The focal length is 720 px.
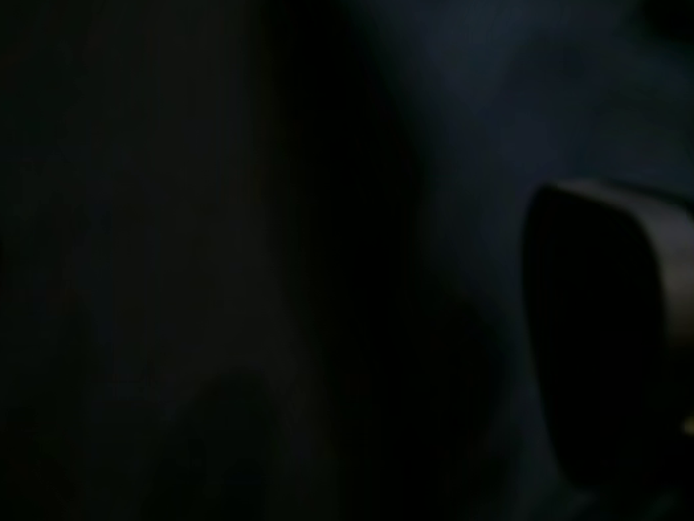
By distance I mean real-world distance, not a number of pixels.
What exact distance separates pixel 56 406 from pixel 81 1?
0.314ft

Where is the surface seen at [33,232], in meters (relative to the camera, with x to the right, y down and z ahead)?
(-0.072, -0.006, 0.159)

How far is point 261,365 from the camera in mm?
178

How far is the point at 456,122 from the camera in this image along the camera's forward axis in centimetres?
20.7

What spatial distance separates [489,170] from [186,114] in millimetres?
87

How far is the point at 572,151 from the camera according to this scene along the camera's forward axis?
8.82 inches

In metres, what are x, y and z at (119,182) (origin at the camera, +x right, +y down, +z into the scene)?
(-0.055, -0.019, 0.168)

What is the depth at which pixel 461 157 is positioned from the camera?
0.676 feet

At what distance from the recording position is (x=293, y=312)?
0.599 feet

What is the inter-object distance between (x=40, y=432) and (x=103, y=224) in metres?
0.050

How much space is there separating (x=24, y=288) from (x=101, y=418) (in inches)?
1.37

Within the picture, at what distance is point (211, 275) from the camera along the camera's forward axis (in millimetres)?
175

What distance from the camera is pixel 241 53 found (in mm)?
182

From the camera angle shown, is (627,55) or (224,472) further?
(627,55)

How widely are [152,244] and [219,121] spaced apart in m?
0.035

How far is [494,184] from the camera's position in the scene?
209mm

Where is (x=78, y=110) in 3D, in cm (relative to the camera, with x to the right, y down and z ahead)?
(-6.4, -3.5, 16.5)

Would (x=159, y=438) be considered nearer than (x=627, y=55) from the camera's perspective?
Yes

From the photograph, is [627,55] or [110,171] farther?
[627,55]

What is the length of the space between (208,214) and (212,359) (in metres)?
0.036

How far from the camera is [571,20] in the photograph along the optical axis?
229mm
